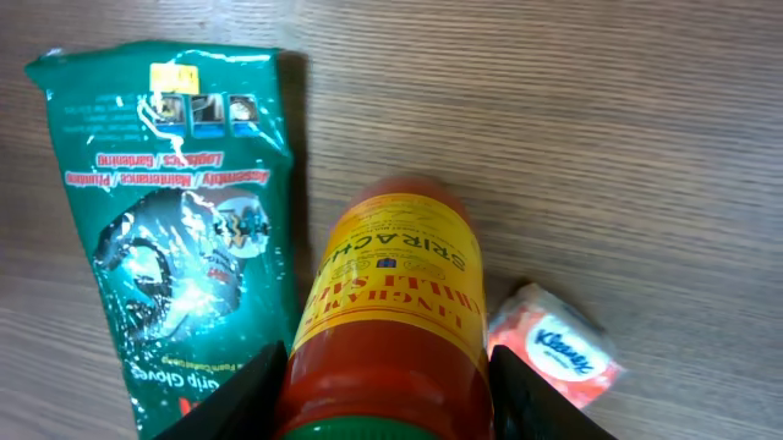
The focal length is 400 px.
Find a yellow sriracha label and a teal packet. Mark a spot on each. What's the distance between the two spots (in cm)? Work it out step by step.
Yellow sriracha label: at (400, 273), depth ≈ 10.0 cm
Teal packet: at (166, 124), depth ≈ 18.3 cm
Difference in the image plane ≈ 12.0 cm
Depth difference = 18.3 - 10.0 = 8.3 cm
Distance = sqrt(difference in the image plane^2 + depth difference^2) = sqrt(12.0^2 + 8.3^2) = 14.6 cm
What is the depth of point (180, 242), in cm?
20.5
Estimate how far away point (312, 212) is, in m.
0.207
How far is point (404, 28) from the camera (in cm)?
17.2
